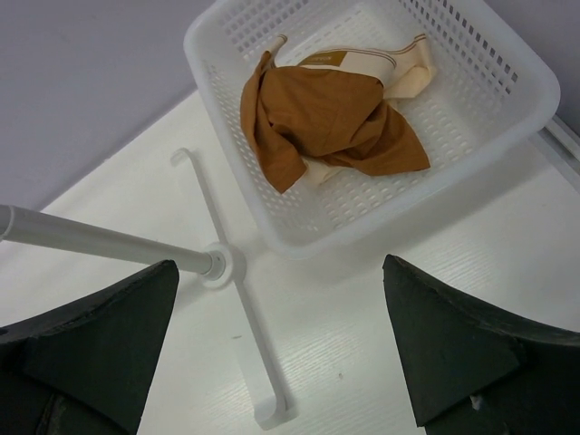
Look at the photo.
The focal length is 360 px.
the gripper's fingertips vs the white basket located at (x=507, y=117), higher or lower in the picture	lower
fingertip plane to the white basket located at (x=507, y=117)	18 cm
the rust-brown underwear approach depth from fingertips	22 cm
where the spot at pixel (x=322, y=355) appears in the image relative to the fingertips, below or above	below
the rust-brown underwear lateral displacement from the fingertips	right: 4 cm
